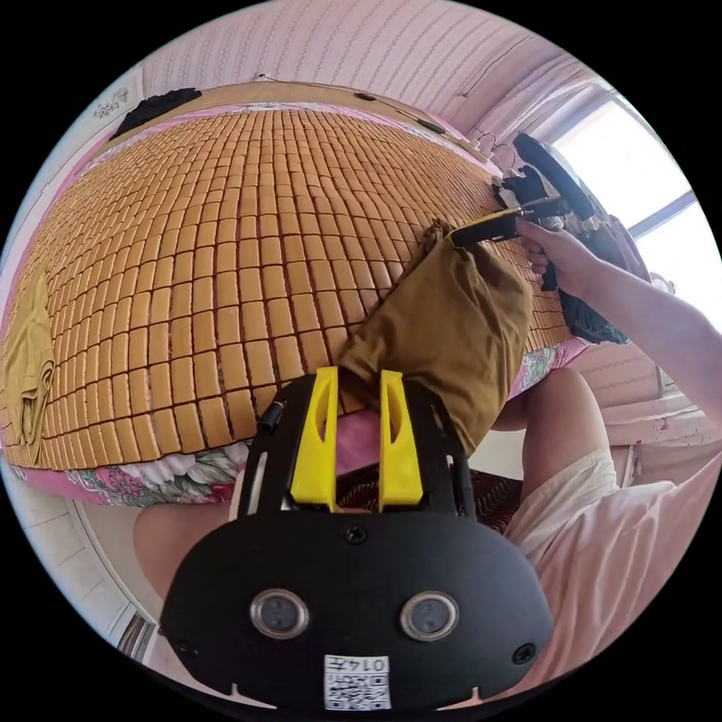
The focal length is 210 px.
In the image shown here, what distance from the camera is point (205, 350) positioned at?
13.9 centimetres

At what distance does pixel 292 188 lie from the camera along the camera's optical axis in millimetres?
207

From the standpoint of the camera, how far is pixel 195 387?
13.1cm

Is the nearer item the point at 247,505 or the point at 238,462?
the point at 247,505

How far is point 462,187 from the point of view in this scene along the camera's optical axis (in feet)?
1.275

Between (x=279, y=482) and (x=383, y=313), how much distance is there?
0.533ft

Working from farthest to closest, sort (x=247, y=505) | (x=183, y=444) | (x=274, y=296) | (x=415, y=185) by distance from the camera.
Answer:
(x=415, y=185)
(x=274, y=296)
(x=183, y=444)
(x=247, y=505)

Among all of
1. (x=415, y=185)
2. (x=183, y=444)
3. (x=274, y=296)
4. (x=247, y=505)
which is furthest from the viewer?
(x=415, y=185)

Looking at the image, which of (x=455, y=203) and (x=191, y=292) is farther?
(x=455, y=203)

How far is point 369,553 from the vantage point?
4.1 centimetres

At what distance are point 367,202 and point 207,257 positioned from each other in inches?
8.33

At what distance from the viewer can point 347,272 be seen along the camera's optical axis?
19.6cm

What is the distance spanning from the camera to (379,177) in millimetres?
269

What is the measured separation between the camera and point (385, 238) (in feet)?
0.745

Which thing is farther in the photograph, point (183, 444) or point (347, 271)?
point (347, 271)

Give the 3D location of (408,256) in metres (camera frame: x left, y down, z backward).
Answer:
(-0.051, -0.135, -0.233)

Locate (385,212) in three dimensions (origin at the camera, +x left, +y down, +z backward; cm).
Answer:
(-2.7, -21.0, -24.1)

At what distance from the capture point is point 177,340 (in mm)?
131

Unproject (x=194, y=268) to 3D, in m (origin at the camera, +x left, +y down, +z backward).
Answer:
(0.161, -0.093, -0.146)

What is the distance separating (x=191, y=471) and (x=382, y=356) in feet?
0.630

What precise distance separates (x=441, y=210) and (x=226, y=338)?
386mm

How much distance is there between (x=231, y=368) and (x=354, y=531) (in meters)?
0.147

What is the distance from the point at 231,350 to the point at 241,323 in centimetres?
2.4
